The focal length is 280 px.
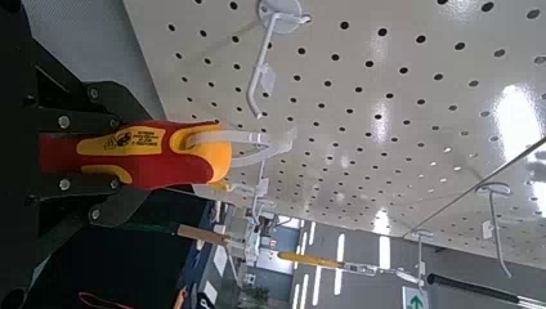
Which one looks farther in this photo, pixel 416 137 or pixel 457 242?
pixel 457 242

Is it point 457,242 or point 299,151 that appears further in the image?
point 457,242

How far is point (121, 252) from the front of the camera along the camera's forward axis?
1.392 meters

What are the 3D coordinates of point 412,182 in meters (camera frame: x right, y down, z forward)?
(0.179, 0.032, 0.361)

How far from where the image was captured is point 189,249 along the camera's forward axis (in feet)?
4.840

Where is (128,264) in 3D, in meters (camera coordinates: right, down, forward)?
(-0.721, 0.527, 1.365)

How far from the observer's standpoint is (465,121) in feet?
0.858

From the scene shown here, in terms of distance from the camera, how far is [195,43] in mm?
250

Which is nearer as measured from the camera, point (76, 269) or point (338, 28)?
point (338, 28)

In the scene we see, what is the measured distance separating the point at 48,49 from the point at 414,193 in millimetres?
503

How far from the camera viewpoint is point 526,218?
382 millimetres

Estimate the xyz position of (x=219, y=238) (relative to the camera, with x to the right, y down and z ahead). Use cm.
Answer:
(-9.1, 13.5, 46.3)

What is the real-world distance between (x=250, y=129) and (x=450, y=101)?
206mm

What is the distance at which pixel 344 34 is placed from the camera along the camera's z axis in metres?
0.215

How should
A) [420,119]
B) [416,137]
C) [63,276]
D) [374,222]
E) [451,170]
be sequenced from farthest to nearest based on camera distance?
[63,276] > [374,222] > [451,170] > [416,137] > [420,119]

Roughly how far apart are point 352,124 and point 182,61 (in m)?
0.183

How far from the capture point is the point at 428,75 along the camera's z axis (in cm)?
23.0

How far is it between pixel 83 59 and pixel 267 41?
0.907 feet

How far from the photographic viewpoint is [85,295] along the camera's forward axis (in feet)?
4.137

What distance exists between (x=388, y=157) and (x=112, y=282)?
1451 mm

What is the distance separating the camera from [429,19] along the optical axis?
19.4 centimetres

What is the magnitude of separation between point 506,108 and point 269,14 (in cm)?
21.8

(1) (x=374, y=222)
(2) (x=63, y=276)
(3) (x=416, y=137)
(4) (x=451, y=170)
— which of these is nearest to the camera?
(3) (x=416, y=137)
